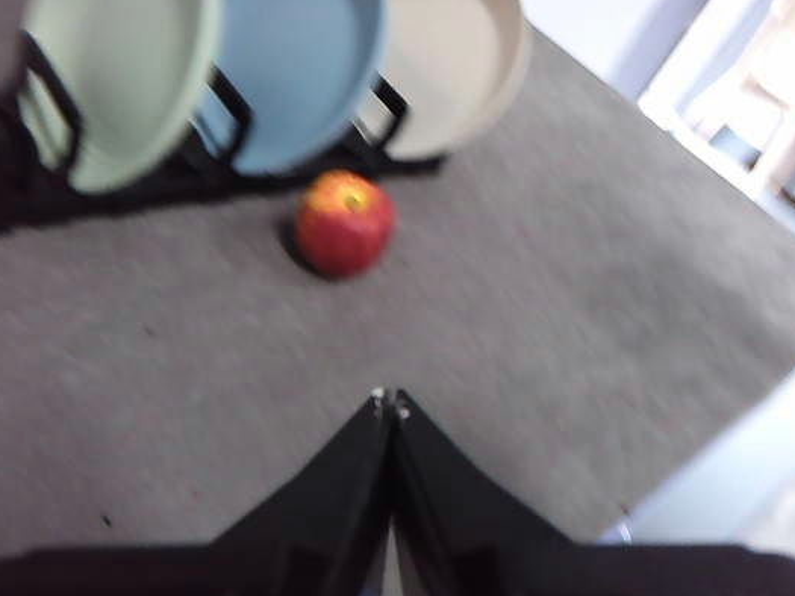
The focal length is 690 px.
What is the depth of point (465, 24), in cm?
65.0
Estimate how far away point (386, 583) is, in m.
0.358
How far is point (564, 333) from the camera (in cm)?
56.9
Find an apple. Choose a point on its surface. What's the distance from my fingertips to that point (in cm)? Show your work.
Where the fingertips would meet: pixel (389, 413), depth ≈ 13.3 cm
Apple: pixel (346, 217), depth ≈ 47.2 cm
Ahead = object depth − fingertip depth = 47.2 − 13.3 = 33.9 cm
Right of the fingertips ≈ -3.0 cm
Down from the fingertips ≈ -6.7 cm
Distance = √(ahead² + right² + down²) = √(33.9² + (-3.0)² + (-6.7)²) = 34.7 cm
